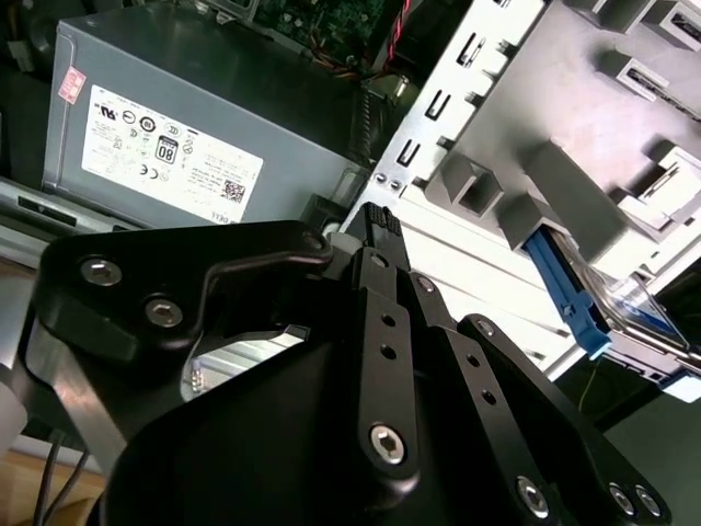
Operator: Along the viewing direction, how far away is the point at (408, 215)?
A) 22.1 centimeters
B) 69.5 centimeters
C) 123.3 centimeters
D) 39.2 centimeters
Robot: D) 39.2 centimeters
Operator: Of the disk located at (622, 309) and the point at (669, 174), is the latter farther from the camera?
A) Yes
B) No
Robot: A) Yes
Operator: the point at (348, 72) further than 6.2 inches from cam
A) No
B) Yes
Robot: B) Yes
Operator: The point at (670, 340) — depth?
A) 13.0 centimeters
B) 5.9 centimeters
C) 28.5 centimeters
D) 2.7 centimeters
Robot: C) 28.5 centimeters
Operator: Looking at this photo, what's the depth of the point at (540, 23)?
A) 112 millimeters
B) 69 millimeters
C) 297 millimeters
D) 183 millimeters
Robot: C) 297 millimeters
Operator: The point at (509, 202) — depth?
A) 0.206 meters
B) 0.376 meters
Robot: B) 0.376 meters
